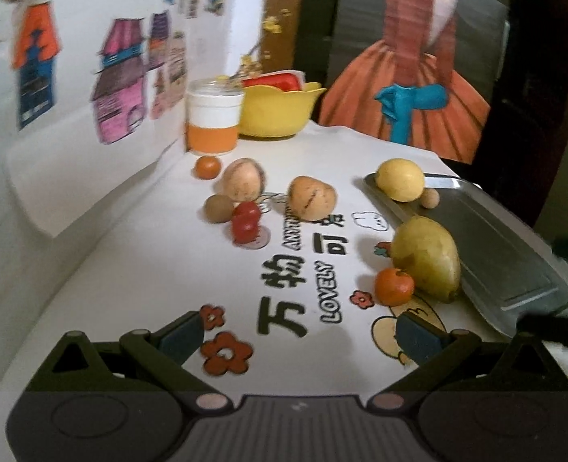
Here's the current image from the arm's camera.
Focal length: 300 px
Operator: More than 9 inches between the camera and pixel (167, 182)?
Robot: yes
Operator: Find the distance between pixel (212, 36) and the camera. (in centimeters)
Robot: Somewhere near 45.0 centimeters.
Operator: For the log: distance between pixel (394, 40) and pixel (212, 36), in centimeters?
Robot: My estimate is 58.1 centimeters.
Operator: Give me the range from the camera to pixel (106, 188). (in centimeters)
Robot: Somewhere near 22.0 centimeters.
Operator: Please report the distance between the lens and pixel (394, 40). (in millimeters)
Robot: I'd say 729 millimeters.
